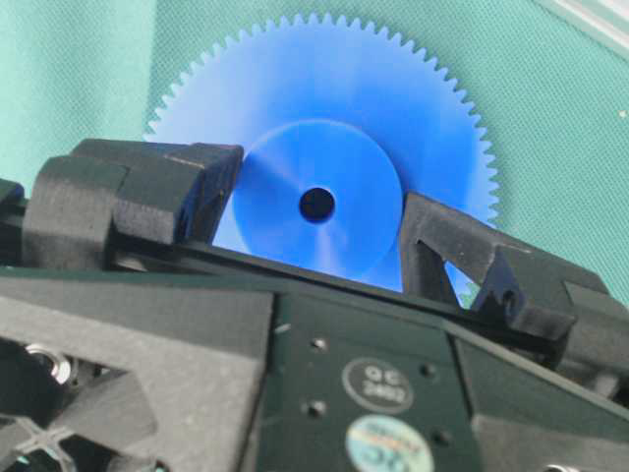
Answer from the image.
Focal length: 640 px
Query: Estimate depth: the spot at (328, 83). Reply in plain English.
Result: Maybe 183 mm.
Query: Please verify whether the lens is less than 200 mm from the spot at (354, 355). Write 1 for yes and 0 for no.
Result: 1
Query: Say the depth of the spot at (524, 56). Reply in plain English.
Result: The camera is 185 mm from the spot at (524, 56).
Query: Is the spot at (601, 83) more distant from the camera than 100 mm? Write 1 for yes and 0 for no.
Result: 1
